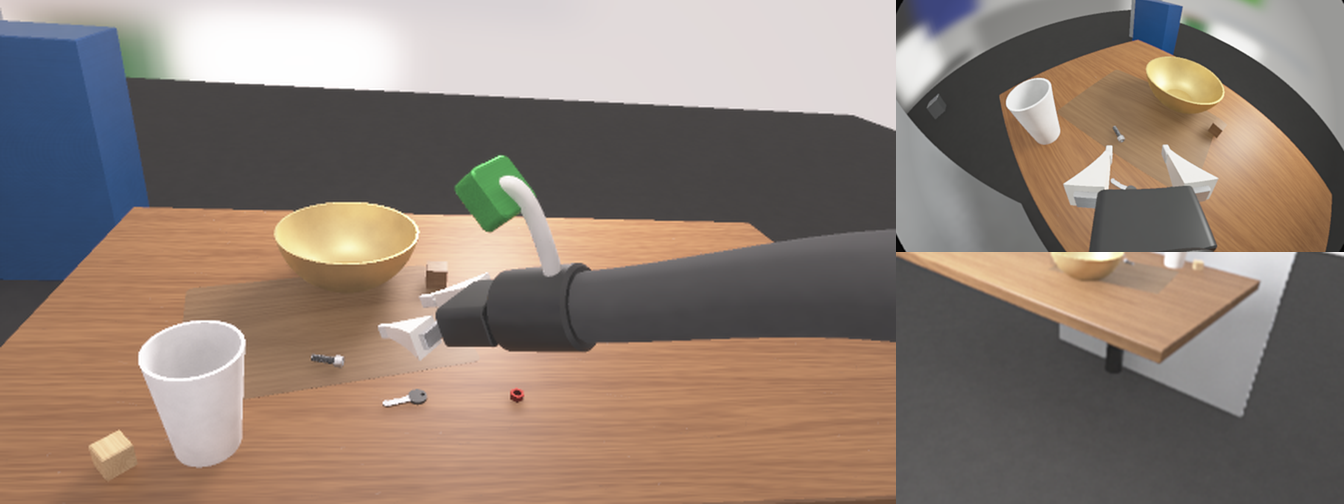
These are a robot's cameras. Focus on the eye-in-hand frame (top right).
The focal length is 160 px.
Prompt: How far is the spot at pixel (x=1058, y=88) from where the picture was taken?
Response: 15.0 inches

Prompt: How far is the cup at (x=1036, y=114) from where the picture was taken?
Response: 8.1 inches

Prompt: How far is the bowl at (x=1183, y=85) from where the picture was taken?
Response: 15.1 inches

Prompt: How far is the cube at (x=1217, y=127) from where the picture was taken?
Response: 10.9 inches

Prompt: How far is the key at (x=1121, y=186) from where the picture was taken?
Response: 9.0 inches

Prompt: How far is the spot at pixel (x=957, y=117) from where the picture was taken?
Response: 48.0 inches

